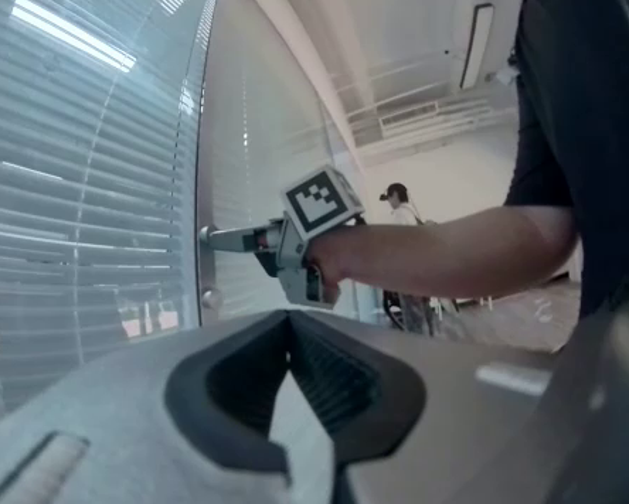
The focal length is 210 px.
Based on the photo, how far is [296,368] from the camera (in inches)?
4.18

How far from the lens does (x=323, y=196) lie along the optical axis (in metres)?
0.225

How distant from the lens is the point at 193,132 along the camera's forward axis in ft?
0.975

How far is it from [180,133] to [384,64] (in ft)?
9.249

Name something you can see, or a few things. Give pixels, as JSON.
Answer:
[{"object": "person", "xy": [395, 201]}]

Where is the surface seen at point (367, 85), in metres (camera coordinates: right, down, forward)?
(0.772, -2.072, 2.239)

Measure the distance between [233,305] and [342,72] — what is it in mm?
2749

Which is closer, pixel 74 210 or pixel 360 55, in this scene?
pixel 74 210

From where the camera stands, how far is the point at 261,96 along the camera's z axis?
53.7 centimetres

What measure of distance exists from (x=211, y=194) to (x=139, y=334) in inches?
9.66

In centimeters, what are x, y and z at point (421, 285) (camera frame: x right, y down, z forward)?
(11.9, 4.0, 23.9)

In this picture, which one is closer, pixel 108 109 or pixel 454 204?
pixel 108 109

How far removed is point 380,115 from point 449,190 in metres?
1.480

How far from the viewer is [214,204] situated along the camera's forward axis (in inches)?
13.40

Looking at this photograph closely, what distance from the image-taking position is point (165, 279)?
0.250 m

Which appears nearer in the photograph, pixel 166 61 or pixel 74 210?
pixel 74 210

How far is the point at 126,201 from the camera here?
0.655 ft

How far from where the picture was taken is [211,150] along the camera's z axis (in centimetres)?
33.9
